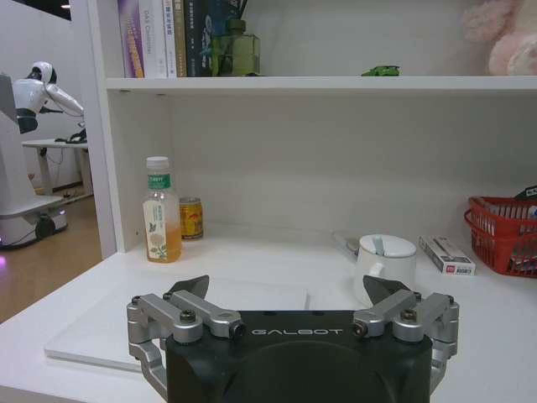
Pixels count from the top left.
[INFO] the green-capped bottle located at (161,211) max extent: 21 cm.
[INFO] required jaw opening for the green-capped bottle located at (161,211): 7 cm.
[INFO] nearer item, the small can located at (191,218) vs the white mug located at (386,261): The white mug.
